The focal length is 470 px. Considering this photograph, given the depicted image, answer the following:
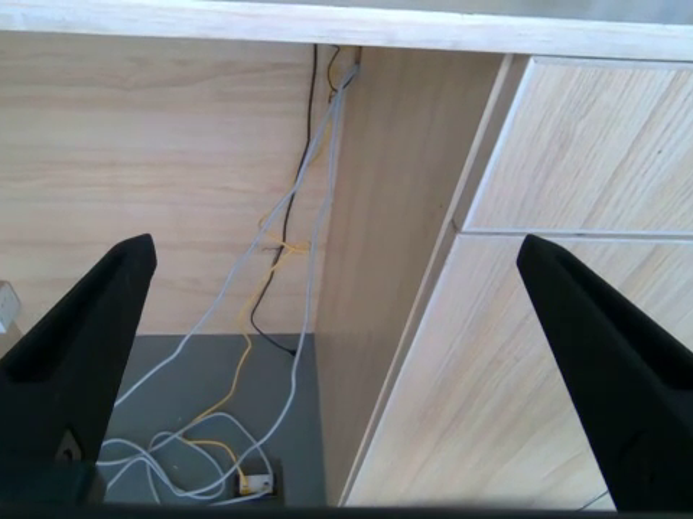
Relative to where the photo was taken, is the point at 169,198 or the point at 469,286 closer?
the point at 469,286

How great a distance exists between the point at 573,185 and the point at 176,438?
1055 mm

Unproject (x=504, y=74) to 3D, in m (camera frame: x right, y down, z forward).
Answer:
(0.106, -0.125, 0.341)

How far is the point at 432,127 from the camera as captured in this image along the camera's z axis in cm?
46.5

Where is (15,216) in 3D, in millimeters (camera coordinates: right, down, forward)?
(-696, -90, 970)

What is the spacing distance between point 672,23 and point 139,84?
769 millimetres

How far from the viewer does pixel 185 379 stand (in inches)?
47.62

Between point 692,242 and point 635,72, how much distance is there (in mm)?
118

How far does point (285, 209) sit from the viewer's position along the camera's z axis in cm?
102.4

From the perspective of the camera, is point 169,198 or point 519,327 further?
point 169,198

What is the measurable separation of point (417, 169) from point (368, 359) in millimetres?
306

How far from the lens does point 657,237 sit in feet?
1.162

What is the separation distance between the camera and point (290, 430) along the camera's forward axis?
3.811 feet

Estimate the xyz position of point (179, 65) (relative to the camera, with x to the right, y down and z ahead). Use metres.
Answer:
(-0.279, -0.324, 0.800)

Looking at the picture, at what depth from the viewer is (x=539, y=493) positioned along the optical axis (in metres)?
0.790

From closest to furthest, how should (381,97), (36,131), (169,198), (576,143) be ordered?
(576,143)
(381,97)
(36,131)
(169,198)

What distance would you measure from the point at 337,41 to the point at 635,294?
0.987 feet

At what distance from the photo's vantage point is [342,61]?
2.618ft

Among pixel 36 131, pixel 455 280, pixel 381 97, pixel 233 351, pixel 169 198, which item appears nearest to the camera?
pixel 455 280

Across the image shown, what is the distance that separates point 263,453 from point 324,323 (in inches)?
13.28

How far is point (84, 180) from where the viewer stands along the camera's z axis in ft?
3.052

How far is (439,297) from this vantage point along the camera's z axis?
47.0 cm

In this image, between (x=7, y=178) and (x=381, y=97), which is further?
(x=7, y=178)
